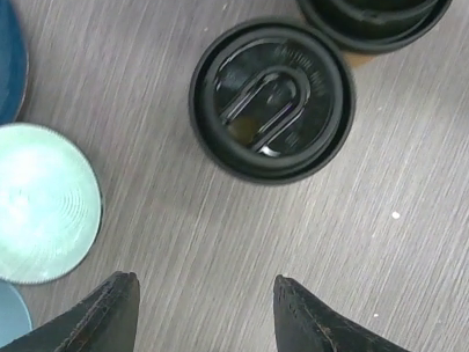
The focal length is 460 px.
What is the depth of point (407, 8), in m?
0.241
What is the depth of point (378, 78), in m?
0.342
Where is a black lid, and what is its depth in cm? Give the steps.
Location: (271, 89)
Endpoints: (190, 101), (353, 101)
Size in pixels = 353 - 190 = 163 px
Actual size: about 8.7 cm
Depth = focal length * actual size / size in pixels = 460 * 8.7 / 163 = 24.6 cm
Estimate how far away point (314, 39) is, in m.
0.236
